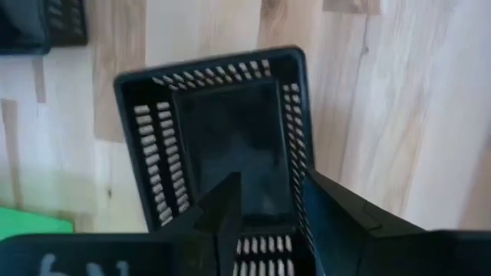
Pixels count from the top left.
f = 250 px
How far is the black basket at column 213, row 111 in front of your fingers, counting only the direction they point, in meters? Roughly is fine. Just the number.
0.10

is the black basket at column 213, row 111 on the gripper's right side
nope

